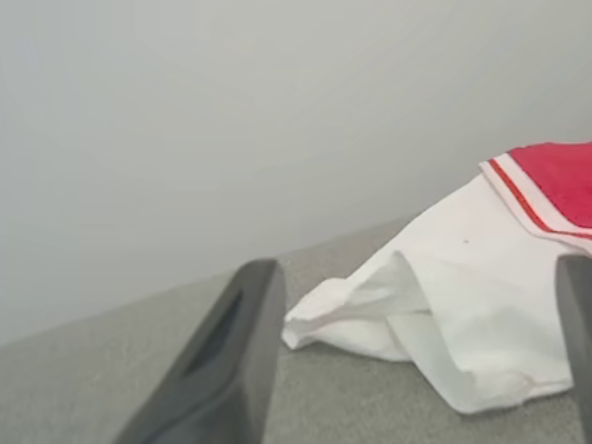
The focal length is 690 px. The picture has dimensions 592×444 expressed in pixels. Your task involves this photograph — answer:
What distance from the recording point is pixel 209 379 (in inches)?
3.29

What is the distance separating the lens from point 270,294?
0.099 meters

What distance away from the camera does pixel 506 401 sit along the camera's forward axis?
21.6 cm

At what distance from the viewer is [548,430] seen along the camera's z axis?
21.2 cm

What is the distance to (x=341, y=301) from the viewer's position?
0.253m

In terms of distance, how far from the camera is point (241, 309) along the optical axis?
0.095 m

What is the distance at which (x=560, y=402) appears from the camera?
21.9cm
